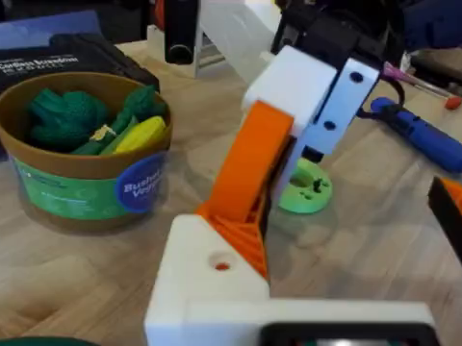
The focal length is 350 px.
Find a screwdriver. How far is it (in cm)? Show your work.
Position in the image: (445, 150)
Opposite edges: (419, 150), (434, 127)
Size in pixels = sqrt((434 - 419)^2 + (150 - 127)^2) = 27 px
Actual size ≈ 4.3 cm
Depth = focal length * actual size / size in pixels = 350 * 4.3 / 27 = 55.7 cm
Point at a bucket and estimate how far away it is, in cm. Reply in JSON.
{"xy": [88, 193], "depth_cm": 27.8}
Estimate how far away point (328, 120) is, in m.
0.211
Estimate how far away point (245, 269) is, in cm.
10.6
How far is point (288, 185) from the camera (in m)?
0.408
